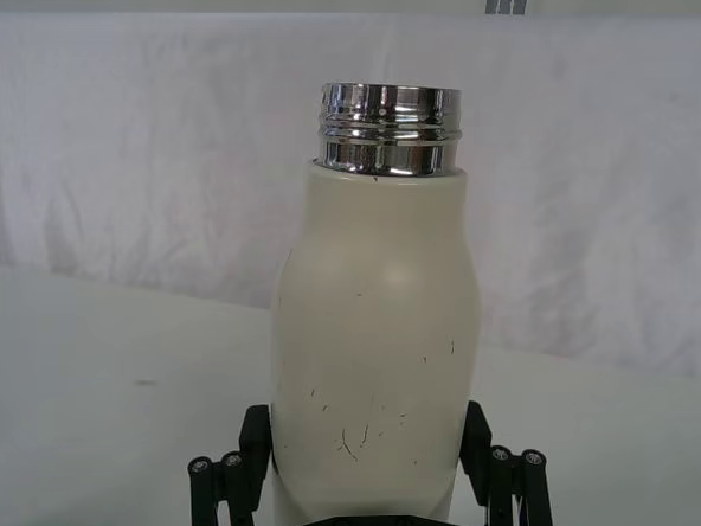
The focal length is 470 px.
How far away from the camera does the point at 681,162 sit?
0.434 metres

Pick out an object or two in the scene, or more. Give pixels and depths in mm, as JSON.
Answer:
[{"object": "thermos", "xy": [377, 344], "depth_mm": 120}]

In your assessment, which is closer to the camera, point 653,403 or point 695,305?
point 653,403

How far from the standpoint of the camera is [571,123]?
447 mm

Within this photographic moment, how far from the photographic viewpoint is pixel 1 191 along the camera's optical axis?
63.8 centimetres

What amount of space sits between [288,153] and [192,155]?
123 mm

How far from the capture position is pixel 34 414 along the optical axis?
33.0 centimetres

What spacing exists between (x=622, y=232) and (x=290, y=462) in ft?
1.447

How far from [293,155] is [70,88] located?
0.985 feet

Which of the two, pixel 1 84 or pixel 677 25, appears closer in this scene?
pixel 677 25

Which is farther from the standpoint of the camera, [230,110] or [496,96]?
[230,110]

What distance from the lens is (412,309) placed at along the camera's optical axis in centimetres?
12.0

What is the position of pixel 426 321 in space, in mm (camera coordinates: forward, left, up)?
(122, -20, -15)

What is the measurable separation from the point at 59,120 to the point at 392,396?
24.97 inches

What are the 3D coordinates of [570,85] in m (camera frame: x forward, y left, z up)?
(0.438, -0.206, 0.166)

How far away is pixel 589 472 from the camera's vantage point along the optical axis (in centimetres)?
30.6

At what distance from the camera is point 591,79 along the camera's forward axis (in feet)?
1.419

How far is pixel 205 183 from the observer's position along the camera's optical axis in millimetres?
560
